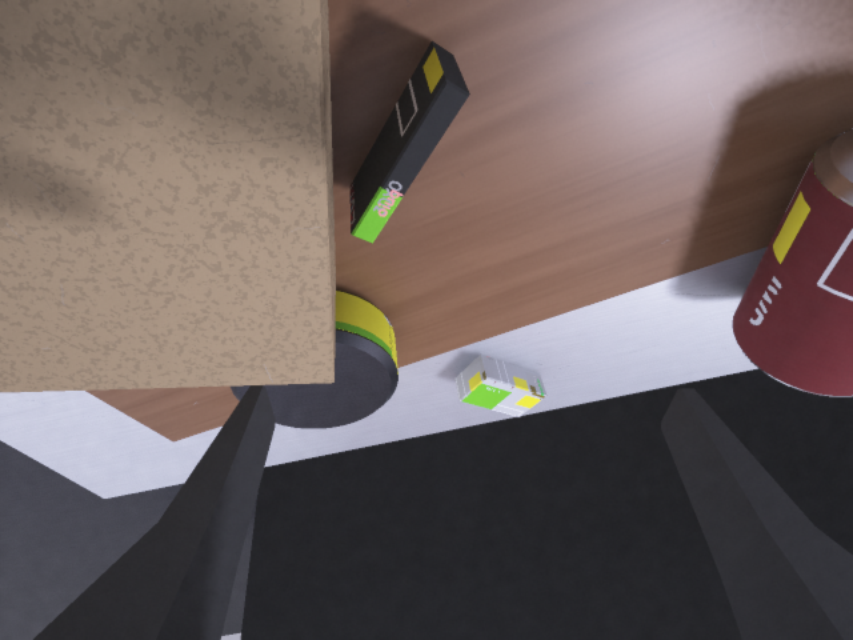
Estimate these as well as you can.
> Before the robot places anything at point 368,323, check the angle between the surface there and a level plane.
About 90 degrees.
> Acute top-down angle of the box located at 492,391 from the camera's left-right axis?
About 33 degrees.
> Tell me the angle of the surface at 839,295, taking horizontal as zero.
About 53 degrees.
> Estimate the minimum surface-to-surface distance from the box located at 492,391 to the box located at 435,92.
About 13.1cm.
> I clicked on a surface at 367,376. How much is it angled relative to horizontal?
About 0 degrees.
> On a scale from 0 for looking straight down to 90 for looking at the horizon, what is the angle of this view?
About 48 degrees.
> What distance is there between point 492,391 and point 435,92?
About 19.2cm.
